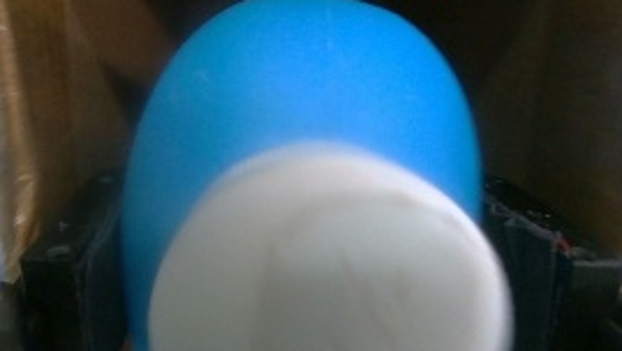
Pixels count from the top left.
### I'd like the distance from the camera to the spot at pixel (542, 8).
10.5 centimetres from the camera.

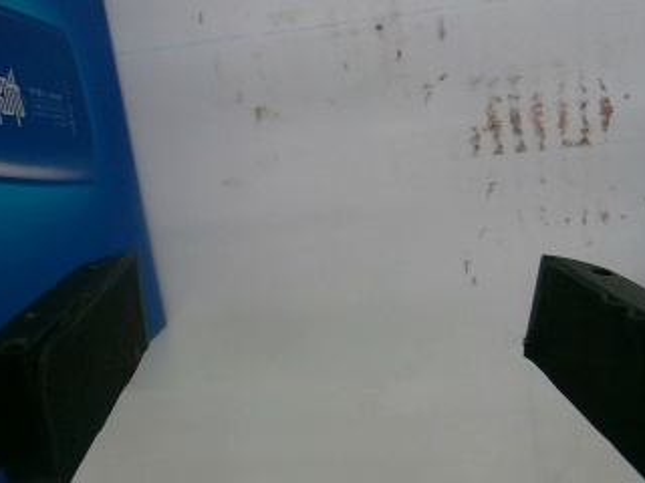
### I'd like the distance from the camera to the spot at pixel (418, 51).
23.1 centimetres from the camera.

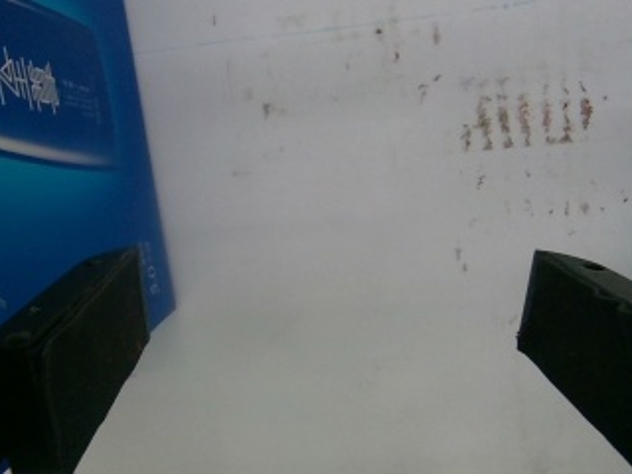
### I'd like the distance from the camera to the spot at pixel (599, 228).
26.4 centimetres from the camera.

